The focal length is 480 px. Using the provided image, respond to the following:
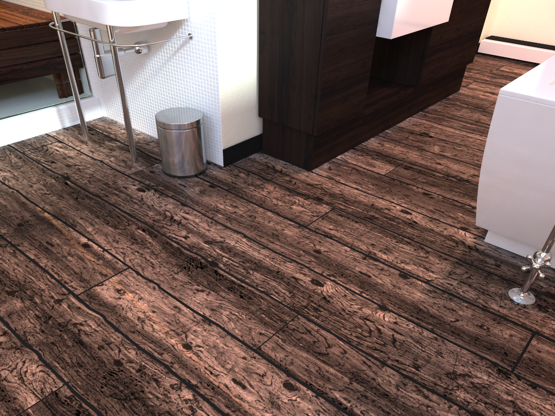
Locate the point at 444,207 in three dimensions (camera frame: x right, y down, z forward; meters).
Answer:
(0.74, -0.09, 2.13)

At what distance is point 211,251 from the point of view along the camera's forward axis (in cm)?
181

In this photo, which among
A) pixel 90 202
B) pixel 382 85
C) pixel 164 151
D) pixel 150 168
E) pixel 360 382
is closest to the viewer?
pixel 360 382

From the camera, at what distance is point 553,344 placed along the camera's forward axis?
148cm

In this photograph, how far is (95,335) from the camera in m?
1.46

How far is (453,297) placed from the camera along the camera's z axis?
1.64 metres

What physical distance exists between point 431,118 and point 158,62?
170cm

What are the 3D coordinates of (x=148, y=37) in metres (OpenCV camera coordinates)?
(-0.62, -0.91, 2.31)

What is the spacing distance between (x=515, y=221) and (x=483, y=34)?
3392mm

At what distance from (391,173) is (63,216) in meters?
1.52

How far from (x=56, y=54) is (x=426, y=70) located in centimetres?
210

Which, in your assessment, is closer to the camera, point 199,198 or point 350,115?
point 199,198

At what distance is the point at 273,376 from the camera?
4.46 ft

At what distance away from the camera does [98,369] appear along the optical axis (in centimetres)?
136

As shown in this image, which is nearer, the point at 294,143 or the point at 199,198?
the point at 199,198

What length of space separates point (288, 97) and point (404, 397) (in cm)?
144

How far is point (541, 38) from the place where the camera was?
426 centimetres

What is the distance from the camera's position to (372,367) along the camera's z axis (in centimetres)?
139

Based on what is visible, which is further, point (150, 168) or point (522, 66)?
point (522, 66)

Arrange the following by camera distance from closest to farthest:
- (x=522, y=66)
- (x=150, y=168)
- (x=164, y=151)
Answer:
(x=164, y=151) → (x=150, y=168) → (x=522, y=66)

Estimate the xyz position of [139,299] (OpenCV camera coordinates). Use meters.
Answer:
(-0.46, 0.24, 1.59)

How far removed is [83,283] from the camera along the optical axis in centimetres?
165

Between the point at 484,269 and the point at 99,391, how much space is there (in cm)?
136
